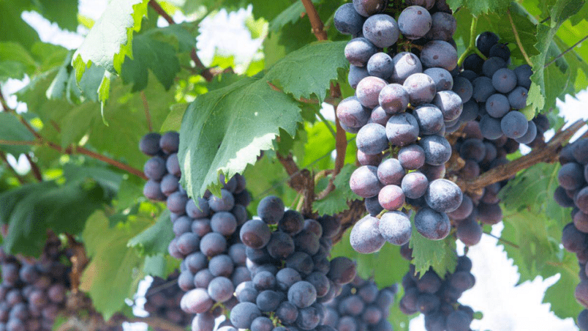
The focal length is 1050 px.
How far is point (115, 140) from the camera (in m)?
1.01
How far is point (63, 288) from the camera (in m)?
1.11
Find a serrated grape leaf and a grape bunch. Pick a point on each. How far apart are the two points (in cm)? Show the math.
Serrated grape leaf: at (540, 234), depth ≈ 87.2 cm
Grape bunch: at (402, 102), depth ≈ 60.6 cm
Offset in the image plane ≈ 16.4 cm
Depth offset = 87.2 - 60.6 = 26.6 cm
Distance = sqrt(offset in the image plane^2 + depth offset^2) = sqrt(16.4^2 + 26.6^2) = 31.2 cm
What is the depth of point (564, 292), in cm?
87.8
